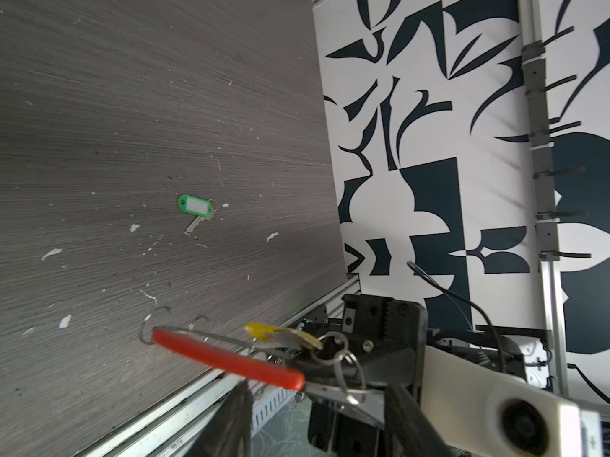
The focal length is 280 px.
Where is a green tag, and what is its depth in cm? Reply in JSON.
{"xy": [192, 205], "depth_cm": 37.8}
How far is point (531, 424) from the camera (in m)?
0.125
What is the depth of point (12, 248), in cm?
23.5
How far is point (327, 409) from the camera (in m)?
0.187
